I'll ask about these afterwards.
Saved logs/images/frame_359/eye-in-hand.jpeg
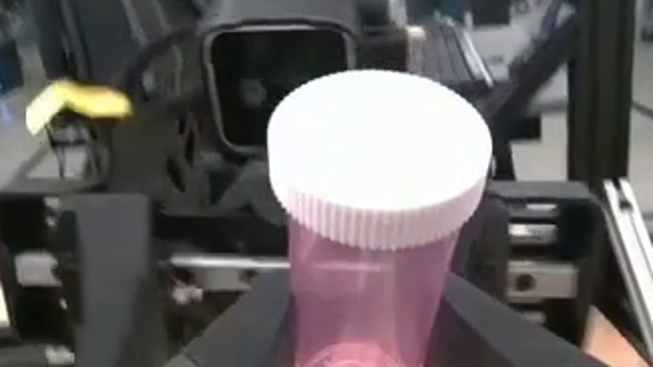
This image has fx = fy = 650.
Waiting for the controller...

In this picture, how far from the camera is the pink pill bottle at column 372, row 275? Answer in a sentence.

Its depth is about 0.079 metres.

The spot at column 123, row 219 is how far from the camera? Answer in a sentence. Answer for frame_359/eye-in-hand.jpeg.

It's about 0.174 metres away.

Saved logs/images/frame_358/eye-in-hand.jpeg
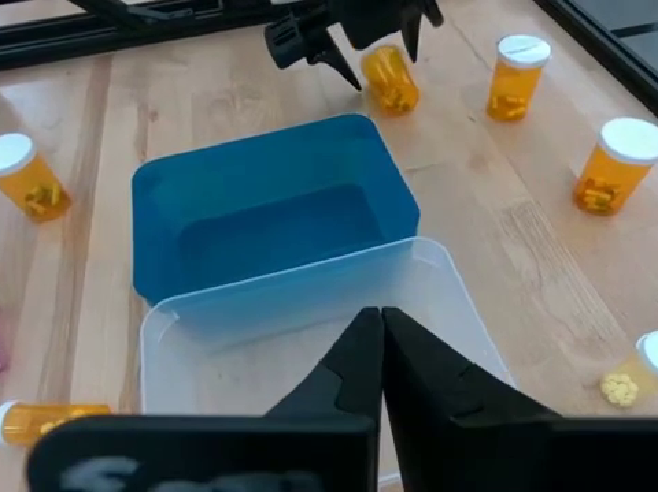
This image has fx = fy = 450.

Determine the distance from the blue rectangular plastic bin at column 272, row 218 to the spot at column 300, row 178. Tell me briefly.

Estimated: 0.042 metres.

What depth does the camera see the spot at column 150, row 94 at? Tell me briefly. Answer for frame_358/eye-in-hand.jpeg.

0.498 metres from the camera.

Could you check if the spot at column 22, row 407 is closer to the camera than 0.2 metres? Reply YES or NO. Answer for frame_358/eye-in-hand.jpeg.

NO.

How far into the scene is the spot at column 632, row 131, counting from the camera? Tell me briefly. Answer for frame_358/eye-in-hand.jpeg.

0.316 metres, roughly.

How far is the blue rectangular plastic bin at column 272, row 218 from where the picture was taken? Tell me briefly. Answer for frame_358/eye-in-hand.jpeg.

Maybe 0.379 metres.

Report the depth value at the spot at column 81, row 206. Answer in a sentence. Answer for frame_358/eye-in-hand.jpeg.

The depth is 0.404 metres.

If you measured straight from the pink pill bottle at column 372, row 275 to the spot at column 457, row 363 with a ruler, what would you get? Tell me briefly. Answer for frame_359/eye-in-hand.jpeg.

0.021 metres or so.

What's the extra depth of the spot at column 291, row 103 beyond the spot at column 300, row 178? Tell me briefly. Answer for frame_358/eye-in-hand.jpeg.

Just about 0.095 metres.

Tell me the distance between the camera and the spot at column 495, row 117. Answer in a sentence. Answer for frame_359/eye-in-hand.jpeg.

It's roughly 0.467 metres from the lens.

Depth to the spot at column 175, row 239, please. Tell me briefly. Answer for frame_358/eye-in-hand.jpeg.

0.367 metres, roughly.

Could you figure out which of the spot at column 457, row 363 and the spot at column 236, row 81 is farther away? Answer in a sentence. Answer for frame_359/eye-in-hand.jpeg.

The more distant is the spot at column 236, row 81.

